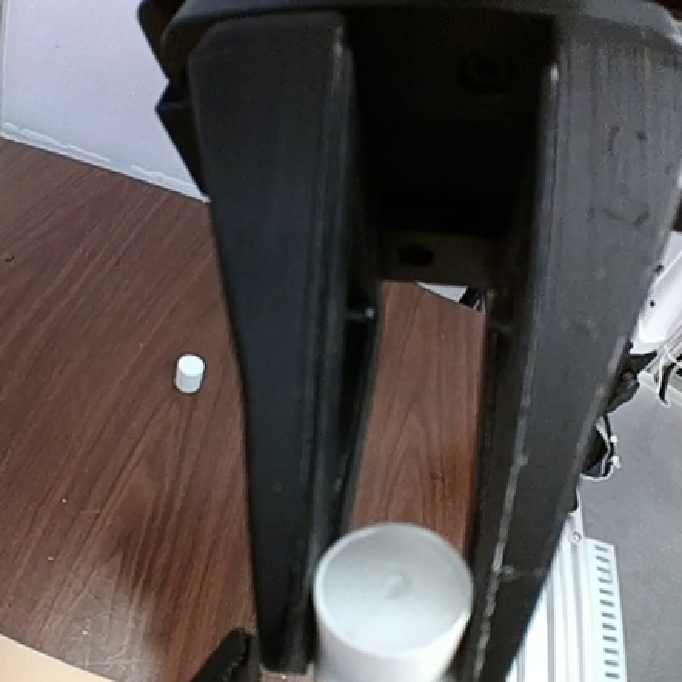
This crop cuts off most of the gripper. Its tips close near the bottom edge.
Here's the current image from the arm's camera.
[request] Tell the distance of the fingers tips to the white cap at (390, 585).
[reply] I'd put it at 4.0 cm.
